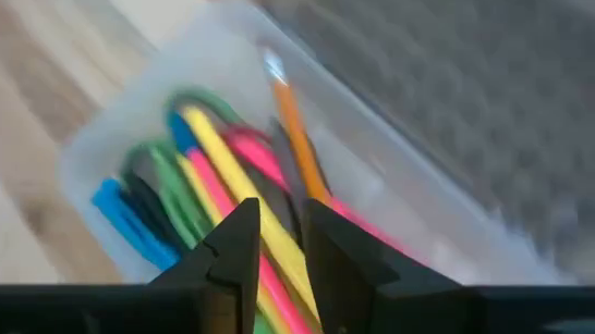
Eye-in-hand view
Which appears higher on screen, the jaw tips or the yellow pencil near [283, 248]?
The jaw tips.
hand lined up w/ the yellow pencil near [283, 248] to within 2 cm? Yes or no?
No.
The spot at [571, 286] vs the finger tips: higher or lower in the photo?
Lower.
